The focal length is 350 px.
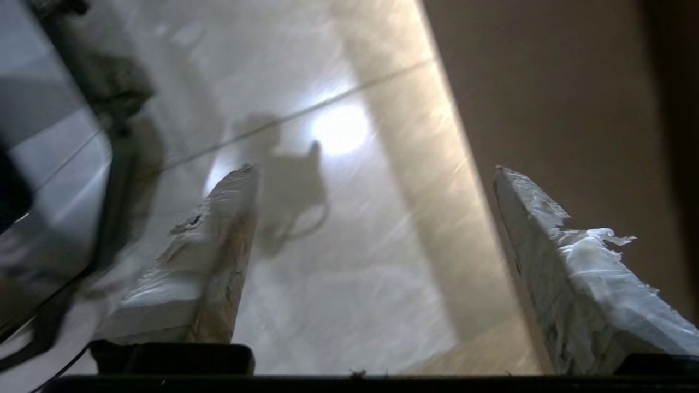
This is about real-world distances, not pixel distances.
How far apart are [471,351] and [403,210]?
1.087 feet

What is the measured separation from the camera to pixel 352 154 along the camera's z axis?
0.639 m

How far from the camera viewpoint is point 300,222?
65.2 centimetres

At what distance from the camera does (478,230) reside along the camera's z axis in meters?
0.690

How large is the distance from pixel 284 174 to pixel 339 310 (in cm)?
28.8

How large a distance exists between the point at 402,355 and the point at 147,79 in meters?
0.707

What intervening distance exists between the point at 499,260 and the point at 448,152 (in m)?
0.257

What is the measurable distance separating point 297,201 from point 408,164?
0.713 ft

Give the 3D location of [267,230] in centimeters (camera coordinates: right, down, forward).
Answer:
(-15.2, 6.1, 65.0)

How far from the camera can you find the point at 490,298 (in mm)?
721

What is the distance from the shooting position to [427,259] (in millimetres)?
690

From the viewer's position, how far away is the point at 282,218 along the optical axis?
2.127 ft

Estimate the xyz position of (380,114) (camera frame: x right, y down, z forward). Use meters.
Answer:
(0.055, -0.149, 0.630)

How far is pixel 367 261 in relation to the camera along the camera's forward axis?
2.226 feet

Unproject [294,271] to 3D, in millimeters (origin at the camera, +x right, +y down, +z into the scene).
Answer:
(-105, 141, 669)

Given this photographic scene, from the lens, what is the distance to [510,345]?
2.277 feet

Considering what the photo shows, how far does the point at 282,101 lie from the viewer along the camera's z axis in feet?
2.008

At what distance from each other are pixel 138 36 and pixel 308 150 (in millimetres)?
333
